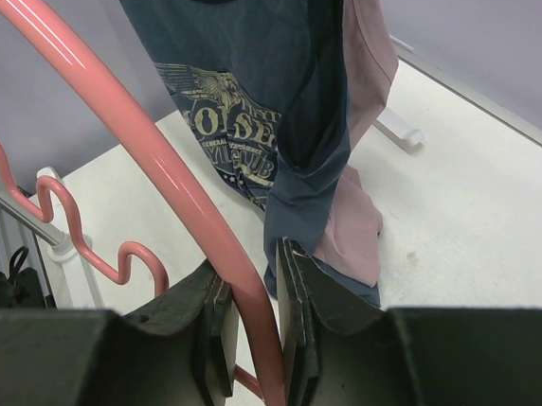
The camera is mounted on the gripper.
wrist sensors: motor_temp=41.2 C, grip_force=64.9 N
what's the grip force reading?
64.9 N
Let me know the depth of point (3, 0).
8.4 centimetres
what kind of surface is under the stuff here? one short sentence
It's a plain white, flat surface like a tabletop.
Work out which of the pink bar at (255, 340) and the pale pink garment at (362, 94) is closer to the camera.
the pink bar
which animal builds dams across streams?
The beaver
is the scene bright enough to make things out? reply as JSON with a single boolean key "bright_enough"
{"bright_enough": true}
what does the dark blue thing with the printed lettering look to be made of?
Fabric
